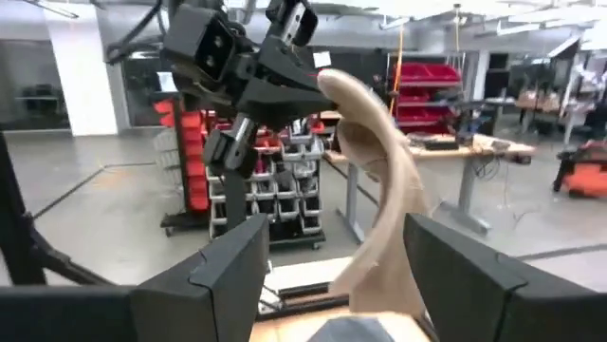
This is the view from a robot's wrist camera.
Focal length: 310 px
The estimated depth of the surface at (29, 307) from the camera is 0.1 feet.
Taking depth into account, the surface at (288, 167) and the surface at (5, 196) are 6.3 feet apart.
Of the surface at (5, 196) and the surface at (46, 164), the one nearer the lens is the surface at (5, 196).
